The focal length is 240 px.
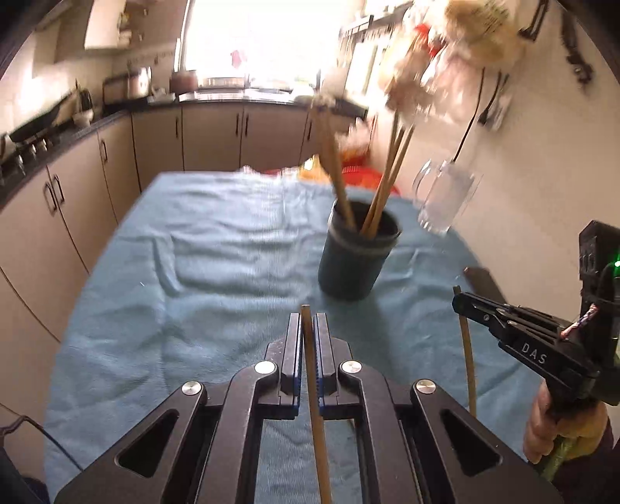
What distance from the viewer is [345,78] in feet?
4.509

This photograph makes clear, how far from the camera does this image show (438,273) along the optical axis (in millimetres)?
375

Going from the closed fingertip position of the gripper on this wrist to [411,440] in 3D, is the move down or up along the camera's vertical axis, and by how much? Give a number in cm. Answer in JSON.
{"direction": "down", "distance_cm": 2.5}

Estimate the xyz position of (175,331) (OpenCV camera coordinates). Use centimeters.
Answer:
(-14.0, 7.7, 21.6)

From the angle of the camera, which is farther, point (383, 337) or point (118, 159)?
point (118, 159)

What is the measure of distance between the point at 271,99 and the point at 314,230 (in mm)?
1140

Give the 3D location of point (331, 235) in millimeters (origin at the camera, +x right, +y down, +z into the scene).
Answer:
(26, -26, 261)

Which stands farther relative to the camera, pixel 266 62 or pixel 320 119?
pixel 266 62

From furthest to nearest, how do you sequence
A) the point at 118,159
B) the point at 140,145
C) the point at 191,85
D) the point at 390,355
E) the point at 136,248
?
the point at 191,85 → the point at 140,145 → the point at 118,159 → the point at 136,248 → the point at 390,355

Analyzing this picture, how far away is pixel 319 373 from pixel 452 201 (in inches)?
19.59

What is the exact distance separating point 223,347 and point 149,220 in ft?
0.855

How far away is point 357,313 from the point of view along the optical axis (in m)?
0.285

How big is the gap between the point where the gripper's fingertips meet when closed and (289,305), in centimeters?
14.6

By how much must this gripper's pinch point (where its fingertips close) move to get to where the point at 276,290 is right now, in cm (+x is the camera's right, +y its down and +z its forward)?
(-3.9, 0.5, 15.5)

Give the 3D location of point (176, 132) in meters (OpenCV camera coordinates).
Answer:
(-0.784, -0.749, 1.111)

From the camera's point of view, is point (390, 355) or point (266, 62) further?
point (266, 62)

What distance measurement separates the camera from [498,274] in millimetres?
479

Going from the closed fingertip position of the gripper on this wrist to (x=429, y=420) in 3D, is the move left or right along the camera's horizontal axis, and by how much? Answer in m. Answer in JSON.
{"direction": "right", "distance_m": 0.036}

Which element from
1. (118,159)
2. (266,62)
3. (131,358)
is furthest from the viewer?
(266,62)

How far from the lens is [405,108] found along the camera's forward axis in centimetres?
83.9

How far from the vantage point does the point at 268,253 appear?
1.084ft

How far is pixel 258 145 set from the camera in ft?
4.235

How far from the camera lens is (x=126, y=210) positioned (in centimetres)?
116.1

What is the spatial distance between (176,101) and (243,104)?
407mm

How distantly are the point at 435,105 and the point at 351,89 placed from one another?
0.927 meters

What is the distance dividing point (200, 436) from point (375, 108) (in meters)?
1.432

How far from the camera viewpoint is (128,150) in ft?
3.377
